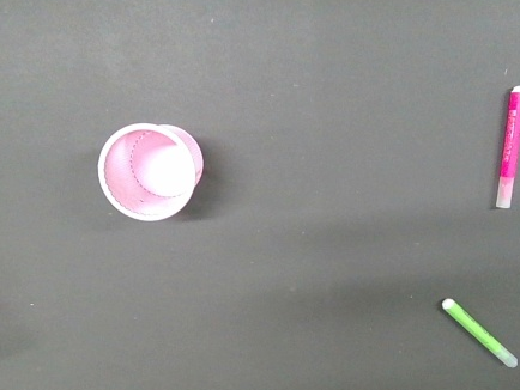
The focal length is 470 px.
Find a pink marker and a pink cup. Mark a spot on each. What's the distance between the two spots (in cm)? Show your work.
Pink marker: at (518, 99), depth ≈ 49.9 cm
Pink cup: at (151, 164), depth ≈ 51.9 cm
Difference in the image plane ≈ 40.6 cm
Depth difference = 51.9 − 49.9 = 2.0 cm
Total distance = √(difference in the image plane² + depth difference²) = √(40.6² + 2.0²) = 40.6 cm
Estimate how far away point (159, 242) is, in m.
0.551
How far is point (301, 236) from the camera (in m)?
0.551
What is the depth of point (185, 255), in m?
0.556
